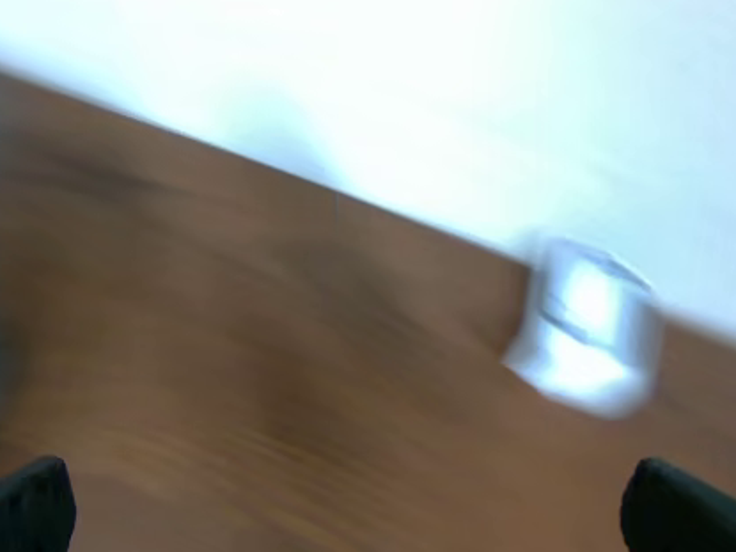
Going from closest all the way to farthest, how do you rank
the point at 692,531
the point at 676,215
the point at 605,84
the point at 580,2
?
the point at 692,531
the point at 580,2
the point at 605,84
the point at 676,215

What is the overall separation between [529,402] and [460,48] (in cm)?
32.2

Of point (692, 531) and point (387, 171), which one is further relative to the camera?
point (387, 171)

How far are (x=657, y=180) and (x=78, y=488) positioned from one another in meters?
0.54

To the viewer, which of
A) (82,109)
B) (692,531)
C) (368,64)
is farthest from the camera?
(82,109)

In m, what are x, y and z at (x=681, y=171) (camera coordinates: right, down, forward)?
(0.274, -0.092, 0.516)

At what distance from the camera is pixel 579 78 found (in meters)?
0.47

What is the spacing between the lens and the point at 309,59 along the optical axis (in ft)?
1.69

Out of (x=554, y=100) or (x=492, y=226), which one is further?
(x=492, y=226)

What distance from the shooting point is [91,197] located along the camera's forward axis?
542 millimetres

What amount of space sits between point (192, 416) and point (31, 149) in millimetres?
319

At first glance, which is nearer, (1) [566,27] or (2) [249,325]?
(1) [566,27]

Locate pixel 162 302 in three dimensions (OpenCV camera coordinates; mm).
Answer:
(-183, 24, 503)

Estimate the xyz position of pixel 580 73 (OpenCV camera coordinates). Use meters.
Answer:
(0.169, -0.162, 0.469)

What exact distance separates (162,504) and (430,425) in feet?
0.76

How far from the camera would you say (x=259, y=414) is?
0.47m

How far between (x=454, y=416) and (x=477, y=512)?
83 millimetres

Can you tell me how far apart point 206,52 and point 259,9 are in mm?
75

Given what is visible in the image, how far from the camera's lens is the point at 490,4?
0.45 meters

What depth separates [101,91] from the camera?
0.60 meters

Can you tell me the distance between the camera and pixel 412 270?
1.958ft

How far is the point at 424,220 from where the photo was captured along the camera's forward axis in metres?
0.63

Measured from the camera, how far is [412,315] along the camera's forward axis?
1.863ft
